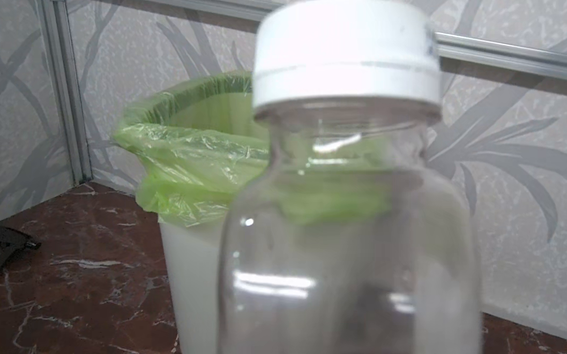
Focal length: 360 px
- Estimate the distance between the camera and the spot at [495, 216].
- 0.547 meters.
- Need to know how much deeper the spot at [27, 227] is than the spot at [15, 336].
- 0.203 meters.
- Which one is farther, camera-wise: the spot at [559, 97] or the spot at [49, 97]?
- The spot at [49, 97].
- What's the camera depth reading for the spot at [26, 10]?
- 0.761 meters.
- Could you work out the distance between the spot at [26, 10] and the spot at [559, 97]?
- 0.927 meters.
- So how far away from us is the spot at [145, 10] in this picture?
- 0.712 meters.
